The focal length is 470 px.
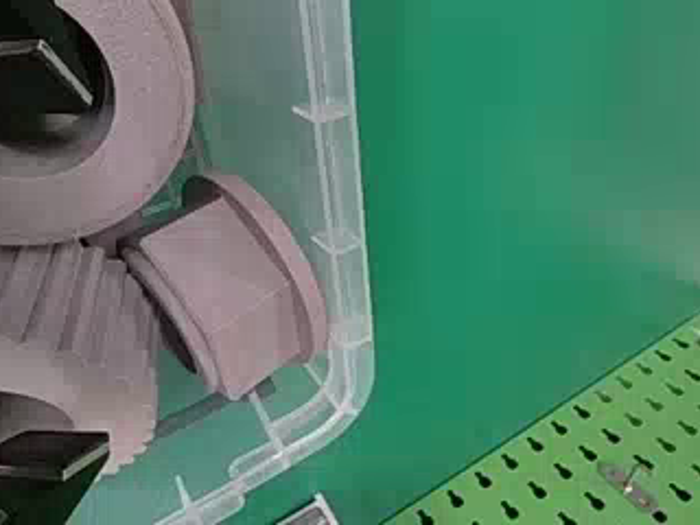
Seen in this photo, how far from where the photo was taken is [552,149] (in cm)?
41.1

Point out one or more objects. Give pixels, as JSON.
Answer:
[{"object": "ring", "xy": [154, 132]}]

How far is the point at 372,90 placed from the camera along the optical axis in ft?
0.976

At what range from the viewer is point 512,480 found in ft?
2.150

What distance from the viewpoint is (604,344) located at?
68.8 cm

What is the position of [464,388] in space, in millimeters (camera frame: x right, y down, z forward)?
(130, 143, 539)

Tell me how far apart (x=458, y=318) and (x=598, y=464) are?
1.271 ft

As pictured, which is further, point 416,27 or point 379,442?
point 379,442

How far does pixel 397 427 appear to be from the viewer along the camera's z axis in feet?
1.658

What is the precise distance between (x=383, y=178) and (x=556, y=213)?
216 mm

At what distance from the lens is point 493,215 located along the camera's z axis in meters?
0.414

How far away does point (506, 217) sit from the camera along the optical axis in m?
0.424

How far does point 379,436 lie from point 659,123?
42.6 centimetres

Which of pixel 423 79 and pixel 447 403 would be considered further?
pixel 447 403

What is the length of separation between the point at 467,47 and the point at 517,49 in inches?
1.88

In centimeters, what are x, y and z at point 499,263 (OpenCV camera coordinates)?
(14.3, 0.1, 45.5)

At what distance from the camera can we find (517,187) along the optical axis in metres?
0.412

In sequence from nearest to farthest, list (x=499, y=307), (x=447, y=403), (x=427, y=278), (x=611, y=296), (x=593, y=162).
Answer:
(x=427, y=278), (x=593, y=162), (x=499, y=307), (x=447, y=403), (x=611, y=296)
